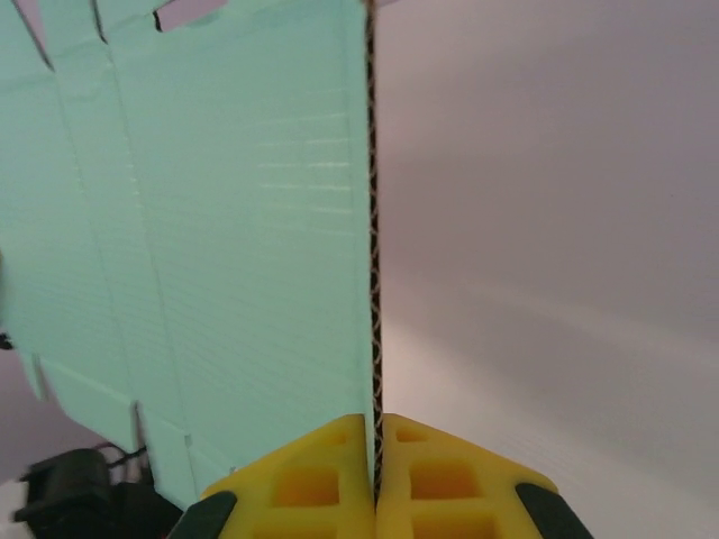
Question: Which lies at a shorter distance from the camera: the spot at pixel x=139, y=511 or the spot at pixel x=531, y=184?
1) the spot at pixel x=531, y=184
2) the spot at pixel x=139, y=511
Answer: 1)

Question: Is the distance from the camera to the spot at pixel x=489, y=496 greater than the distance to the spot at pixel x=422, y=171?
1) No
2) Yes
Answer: 1)

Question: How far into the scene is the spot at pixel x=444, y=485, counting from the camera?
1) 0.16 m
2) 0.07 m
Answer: 2)

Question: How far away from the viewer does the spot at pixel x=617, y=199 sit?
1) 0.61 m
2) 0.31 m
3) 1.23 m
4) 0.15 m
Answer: 2)

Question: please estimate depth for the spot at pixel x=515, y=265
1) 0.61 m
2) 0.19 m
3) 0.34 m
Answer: 3)

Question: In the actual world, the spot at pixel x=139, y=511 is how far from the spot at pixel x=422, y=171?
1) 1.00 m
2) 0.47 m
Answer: 2)

